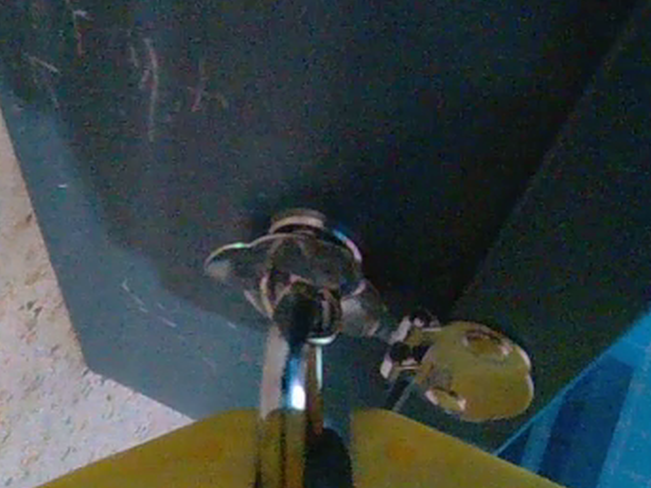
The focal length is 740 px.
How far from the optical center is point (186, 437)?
82mm

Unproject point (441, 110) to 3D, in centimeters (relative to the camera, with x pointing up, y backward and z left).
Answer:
(1.1, -5.9, -0.9)

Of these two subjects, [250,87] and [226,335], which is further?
[226,335]

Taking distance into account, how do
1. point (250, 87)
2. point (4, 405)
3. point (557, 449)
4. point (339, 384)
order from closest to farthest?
point (250, 87), point (339, 384), point (4, 405), point (557, 449)

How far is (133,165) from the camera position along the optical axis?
0.276 ft

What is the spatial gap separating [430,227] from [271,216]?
1.8 centimetres

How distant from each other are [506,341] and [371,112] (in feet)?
0.102

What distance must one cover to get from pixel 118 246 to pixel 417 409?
0.047m

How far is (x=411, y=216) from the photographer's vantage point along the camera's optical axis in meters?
0.071

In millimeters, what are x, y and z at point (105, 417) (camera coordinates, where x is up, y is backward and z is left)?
(-43, -187, 56)

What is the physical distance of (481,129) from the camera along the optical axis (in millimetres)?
59

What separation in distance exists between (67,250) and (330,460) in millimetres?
58

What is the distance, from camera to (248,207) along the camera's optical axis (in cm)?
8.1

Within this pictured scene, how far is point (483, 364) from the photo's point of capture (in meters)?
0.081

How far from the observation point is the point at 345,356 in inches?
3.88

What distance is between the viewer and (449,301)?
0.080m

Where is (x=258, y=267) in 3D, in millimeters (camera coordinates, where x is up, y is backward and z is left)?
(-2, -81, 7)

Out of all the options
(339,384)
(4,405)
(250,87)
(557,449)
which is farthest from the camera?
(557,449)

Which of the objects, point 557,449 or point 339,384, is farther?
point 557,449

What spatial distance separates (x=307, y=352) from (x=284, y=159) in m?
0.020

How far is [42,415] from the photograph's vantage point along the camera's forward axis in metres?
0.146

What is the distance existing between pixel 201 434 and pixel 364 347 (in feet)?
0.076

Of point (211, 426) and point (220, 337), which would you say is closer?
point (211, 426)
